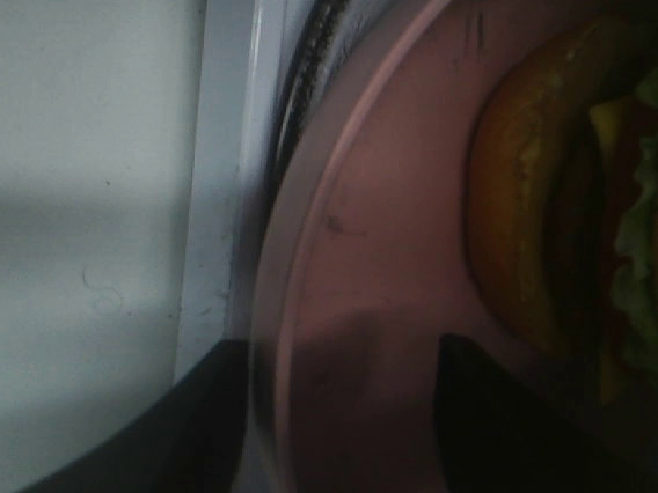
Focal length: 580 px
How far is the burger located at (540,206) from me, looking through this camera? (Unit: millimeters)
172 mm
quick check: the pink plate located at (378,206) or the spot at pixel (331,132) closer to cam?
the spot at pixel (331,132)
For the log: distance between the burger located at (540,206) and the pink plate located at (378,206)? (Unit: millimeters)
51 mm
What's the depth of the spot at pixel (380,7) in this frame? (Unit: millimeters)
141 mm
